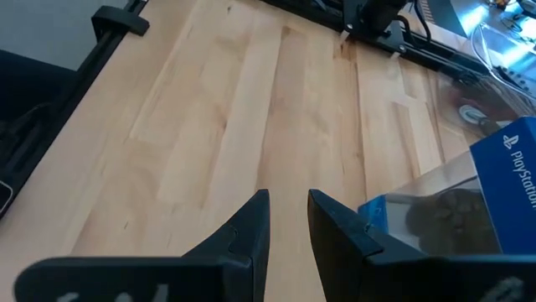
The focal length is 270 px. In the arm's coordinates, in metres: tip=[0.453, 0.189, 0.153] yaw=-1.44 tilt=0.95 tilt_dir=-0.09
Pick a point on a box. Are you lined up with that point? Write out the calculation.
Box: pixel (502, 193)
Going straight down, the gripper lands at: (225, 265)
Gap right in the image ≈ 0.143 m
Gap up in the image ≈ 0.024 m
Image right, in the arm's axes = (cos(yaw), sin(yaw)) = (cos(-1.44), sin(-1.44)) = (0.130, -0.991)
Image up, in the arm's axes = (-sin(yaw), cos(yaw)) = (0.991, 0.130)
Move = gap right · image right + gap up · image up = 0.143 · (0.130, -0.991) + 0.024 · (0.991, 0.130) = (0.042, -0.139) m
New position = tip + move = (0.453, 0.189) + (0.042, -0.139) = (0.495, 0.050) m
Length of the move = √(0.042² + (-0.139)²) = 0.145 m
Lined up (within 0.02 m)? 0.145 ≥ 0.02, so no
